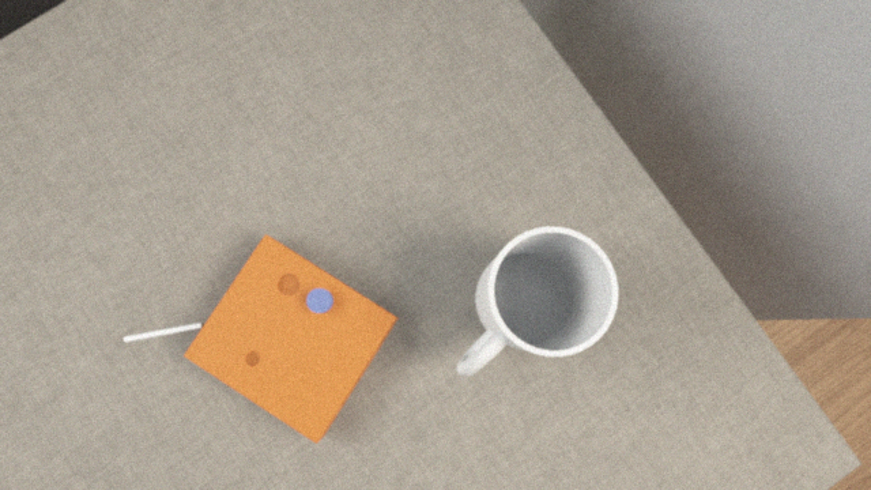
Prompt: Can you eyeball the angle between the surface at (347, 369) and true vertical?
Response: ~90°

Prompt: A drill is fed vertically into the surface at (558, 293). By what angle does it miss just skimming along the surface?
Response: ~90°

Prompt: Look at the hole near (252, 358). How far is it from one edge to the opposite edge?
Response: ~0.4 inches

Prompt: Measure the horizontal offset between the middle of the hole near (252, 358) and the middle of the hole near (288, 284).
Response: ~2.3 inches

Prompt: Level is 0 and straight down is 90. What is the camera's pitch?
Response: ~82°

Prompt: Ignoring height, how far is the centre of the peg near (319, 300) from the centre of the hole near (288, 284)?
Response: ~1.0 inches

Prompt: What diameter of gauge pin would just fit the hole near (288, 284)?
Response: ~0.6 inches

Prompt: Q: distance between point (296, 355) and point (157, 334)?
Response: ~4.5 inches

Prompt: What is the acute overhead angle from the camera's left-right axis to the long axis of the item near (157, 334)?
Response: ~11°

